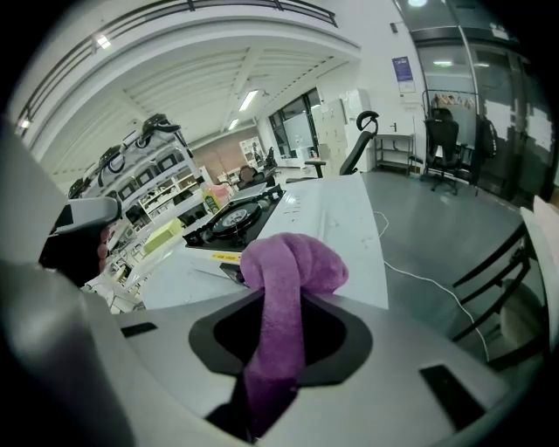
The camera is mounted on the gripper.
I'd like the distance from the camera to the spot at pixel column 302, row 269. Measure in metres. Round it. ~0.10 m
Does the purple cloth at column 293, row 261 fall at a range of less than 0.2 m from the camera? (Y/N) Y
